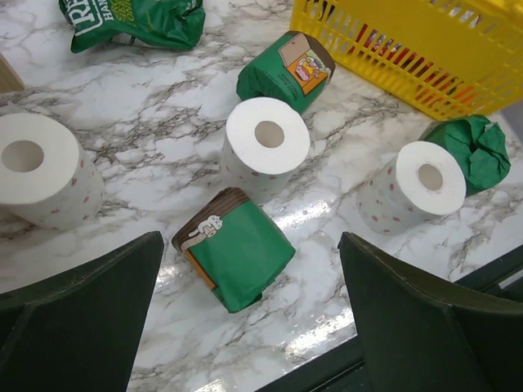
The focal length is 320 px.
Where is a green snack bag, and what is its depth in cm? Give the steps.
Location: (233, 244)
Edges: (200, 211), (268, 285)
Size in the image = sqrt((268 - 200)^2 + (285 - 211)^2) = 100 px
Actual size: about 11.3 cm
Depth = focal length * actual size / size in the image = 320 * 11.3 / 100 = 36.2 cm
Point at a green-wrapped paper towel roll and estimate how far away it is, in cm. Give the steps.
Location: (292, 69)
Edges: (262, 52), (312, 102)
Size in the image = sqrt((312 - 262)^2 + (102 - 52)^2) = 71 px
Actual size: about 10.1 cm
Depth = focal length * actual size / size in the image = 320 * 10.1 / 71 = 45.5 cm
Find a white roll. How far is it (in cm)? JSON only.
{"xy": [53, 188], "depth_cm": 33.0}
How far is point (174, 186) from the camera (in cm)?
47.3
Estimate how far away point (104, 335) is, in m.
0.097
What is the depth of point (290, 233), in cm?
48.8
